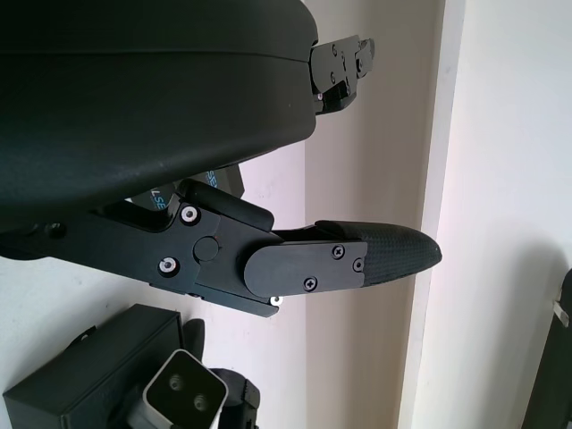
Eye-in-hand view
**Question:** From the camera's point of view, is pixel column 553, row 64 or pixel column 22, row 412 farther away?
**Answer:** pixel column 553, row 64

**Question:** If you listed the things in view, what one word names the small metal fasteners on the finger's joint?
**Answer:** Screws

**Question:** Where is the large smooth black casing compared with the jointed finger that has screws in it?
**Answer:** The large black casing is above the jointed finger in the picture.

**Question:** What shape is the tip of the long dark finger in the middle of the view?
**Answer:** Rounded and tapered

**Question:** The spot near column 90, row 374 closer than pixel column 455, row 269?
**Answer:** yep

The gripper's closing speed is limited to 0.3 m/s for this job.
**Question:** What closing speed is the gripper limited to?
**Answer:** The gripper's closing speed is limited to 0.3 m/s.

